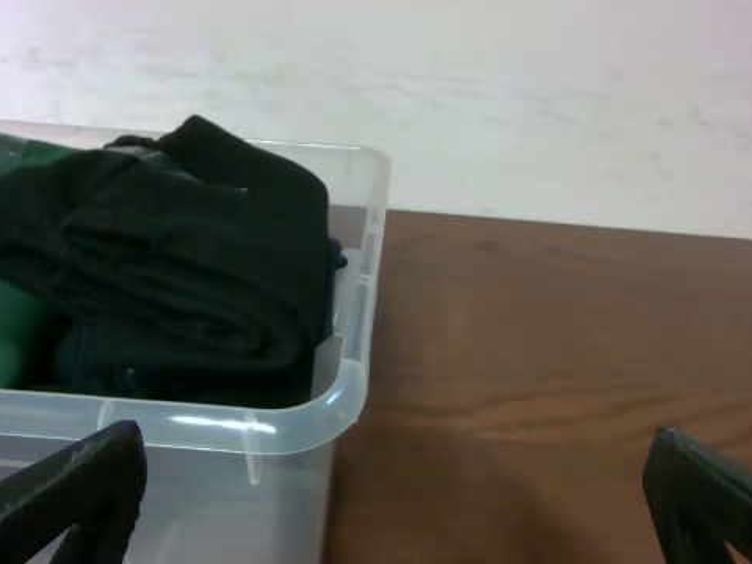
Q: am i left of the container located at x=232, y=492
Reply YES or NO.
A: NO.
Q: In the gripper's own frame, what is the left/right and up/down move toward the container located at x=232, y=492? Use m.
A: Left: 0.062 metres / down: 0.084 metres.
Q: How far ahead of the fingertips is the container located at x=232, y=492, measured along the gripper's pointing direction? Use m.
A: 0.071 metres.
